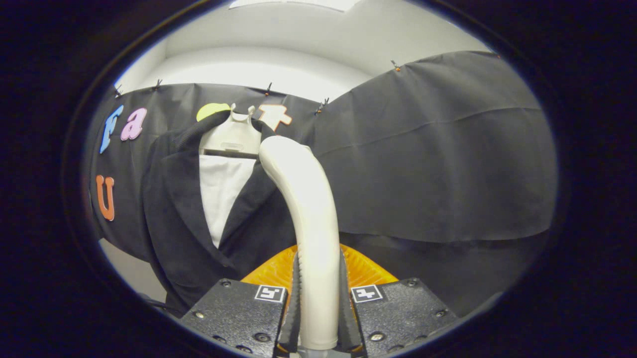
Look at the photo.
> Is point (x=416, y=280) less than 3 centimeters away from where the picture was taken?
No.
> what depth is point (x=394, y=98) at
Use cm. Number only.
46.0
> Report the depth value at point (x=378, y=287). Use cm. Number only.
6.3
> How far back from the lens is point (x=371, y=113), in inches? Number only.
22.0
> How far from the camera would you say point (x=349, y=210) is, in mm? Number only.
606
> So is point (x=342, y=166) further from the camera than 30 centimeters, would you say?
Yes.
